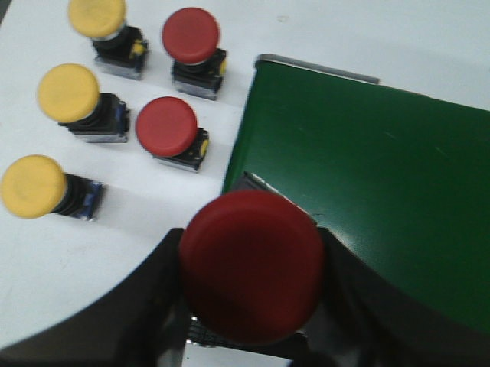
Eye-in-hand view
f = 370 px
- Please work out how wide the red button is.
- approx. 37 mm
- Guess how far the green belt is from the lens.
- approx. 229 mm
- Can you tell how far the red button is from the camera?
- approx. 97 mm
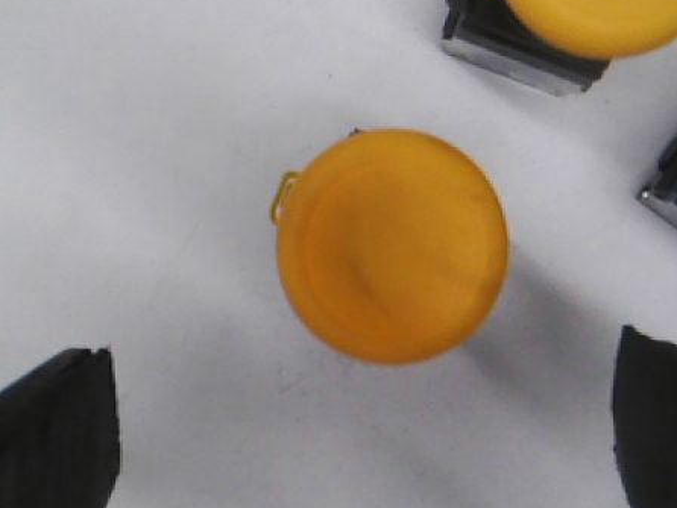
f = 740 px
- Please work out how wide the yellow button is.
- approx. 38 mm
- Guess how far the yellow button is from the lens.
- approx. 119 mm
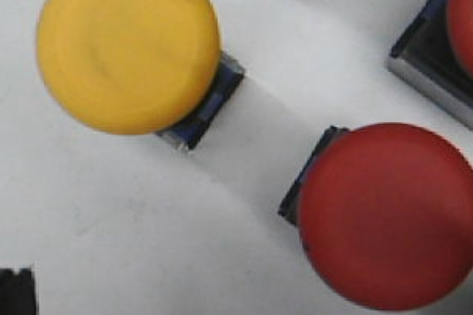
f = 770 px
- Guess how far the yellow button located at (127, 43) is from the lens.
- approx. 157 mm
